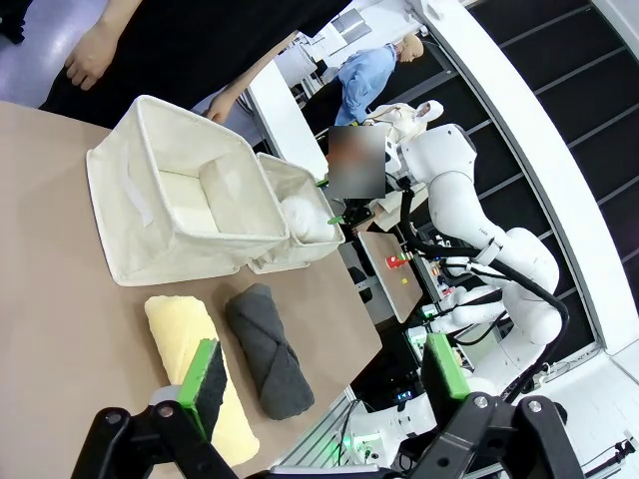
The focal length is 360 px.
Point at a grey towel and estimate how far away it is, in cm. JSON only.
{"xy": [271, 350], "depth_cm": 52.4}
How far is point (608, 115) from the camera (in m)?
3.071
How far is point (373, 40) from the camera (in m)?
3.912
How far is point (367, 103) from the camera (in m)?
2.102
